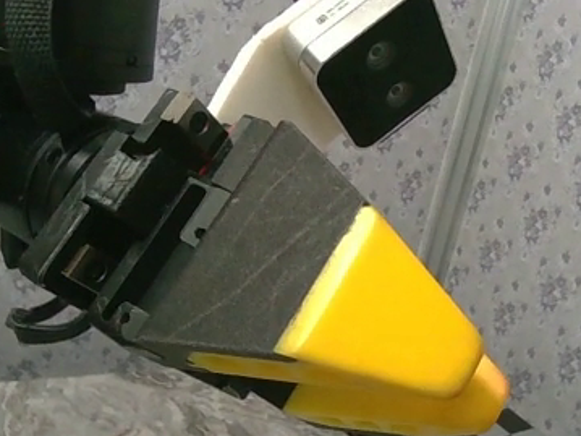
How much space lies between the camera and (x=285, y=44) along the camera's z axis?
0.19 meters

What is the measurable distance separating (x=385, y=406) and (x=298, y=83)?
0.10 meters

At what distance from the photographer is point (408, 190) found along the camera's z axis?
864 mm

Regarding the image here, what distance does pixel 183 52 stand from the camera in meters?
0.68

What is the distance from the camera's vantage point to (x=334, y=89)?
0.604ft

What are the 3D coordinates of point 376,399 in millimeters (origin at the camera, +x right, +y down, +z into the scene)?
(22, 47, 160)

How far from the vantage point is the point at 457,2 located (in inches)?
31.32

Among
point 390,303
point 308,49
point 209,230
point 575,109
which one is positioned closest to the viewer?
point 390,303

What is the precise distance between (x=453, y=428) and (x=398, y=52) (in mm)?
107

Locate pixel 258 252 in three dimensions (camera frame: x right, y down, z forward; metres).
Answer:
(-0.007, 0.007, 0.134)

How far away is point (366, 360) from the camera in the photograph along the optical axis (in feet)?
0.40

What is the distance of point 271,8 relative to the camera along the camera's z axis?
0.70 m

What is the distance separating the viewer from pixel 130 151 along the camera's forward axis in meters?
0.16

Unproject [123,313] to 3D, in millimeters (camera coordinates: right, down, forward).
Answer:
(-38, 22, 150)

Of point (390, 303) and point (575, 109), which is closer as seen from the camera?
point (390, 303)

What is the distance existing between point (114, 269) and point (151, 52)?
96 millimetres

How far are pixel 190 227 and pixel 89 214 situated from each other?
0.02 meters

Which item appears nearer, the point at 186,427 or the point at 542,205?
the point at 186,427

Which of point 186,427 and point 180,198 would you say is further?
point 186,427

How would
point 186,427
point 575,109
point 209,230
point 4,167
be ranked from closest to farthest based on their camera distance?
1. point 209,230
2. point 4,167
3. point 186,427
4. point 575,109

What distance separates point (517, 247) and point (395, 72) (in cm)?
66.2

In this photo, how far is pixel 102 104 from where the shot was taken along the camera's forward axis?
0.66m

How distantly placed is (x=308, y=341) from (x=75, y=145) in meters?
0.12
